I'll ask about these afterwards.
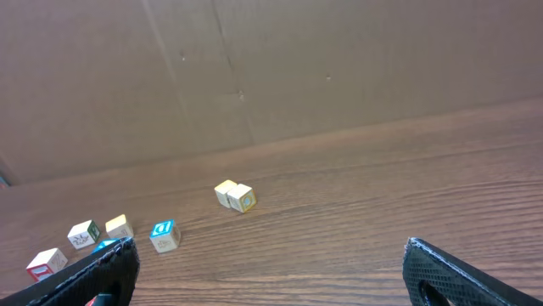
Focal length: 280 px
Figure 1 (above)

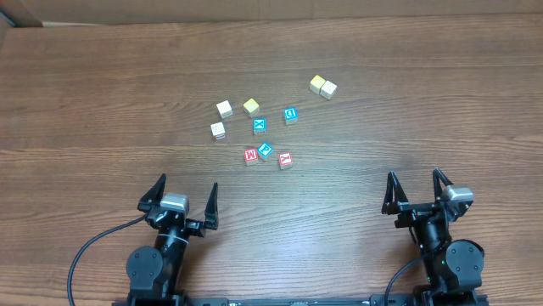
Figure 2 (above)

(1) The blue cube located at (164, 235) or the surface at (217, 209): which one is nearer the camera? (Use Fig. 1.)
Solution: The blue cube located at (164, 235).
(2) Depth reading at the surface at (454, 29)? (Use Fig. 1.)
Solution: 49.2 centimeters.
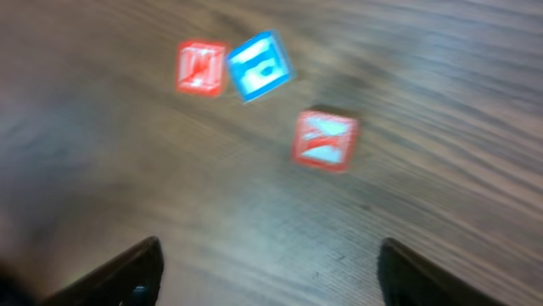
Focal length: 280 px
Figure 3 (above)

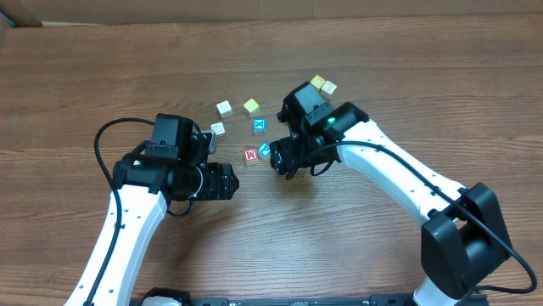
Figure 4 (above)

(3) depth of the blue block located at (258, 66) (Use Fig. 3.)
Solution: 15.0 centimeters.
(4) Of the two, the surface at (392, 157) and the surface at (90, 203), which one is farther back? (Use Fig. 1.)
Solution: The surface at (90, 203).
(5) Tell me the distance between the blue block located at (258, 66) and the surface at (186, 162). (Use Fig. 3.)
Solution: 10.4 centimeters.
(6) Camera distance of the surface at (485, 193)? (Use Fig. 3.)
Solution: 15.5 centimeters.
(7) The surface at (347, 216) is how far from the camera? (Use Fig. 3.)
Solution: 18.3 centimeters.
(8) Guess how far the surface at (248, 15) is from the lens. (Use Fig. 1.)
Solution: 53.4 centimeters.
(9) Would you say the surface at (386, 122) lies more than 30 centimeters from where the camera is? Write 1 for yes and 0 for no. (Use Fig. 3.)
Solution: 0
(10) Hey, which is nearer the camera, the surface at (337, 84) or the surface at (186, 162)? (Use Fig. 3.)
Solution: The surface at (337, 84).
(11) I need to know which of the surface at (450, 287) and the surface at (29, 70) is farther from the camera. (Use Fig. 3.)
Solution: The surface at (29, 70).
